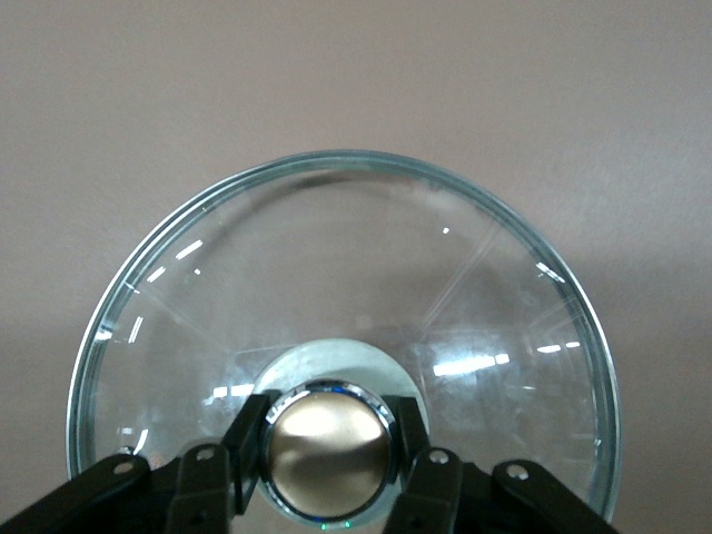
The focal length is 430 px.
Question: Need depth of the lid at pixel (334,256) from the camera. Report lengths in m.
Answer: Around 0.221 metres.

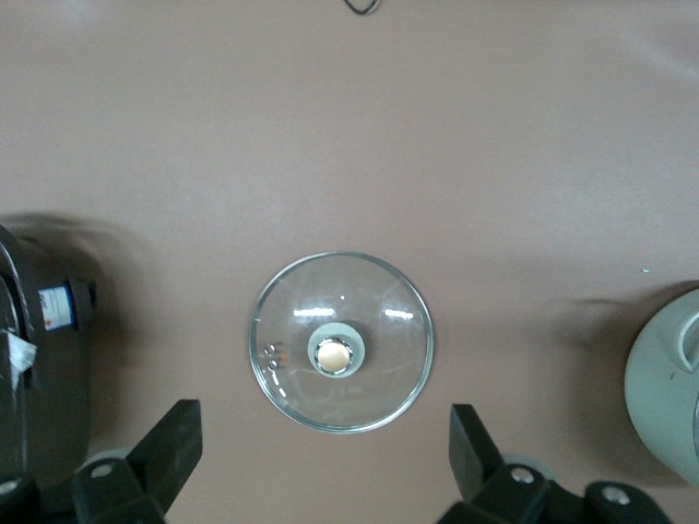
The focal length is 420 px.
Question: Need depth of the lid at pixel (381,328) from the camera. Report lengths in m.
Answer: Around 0.552 metres.

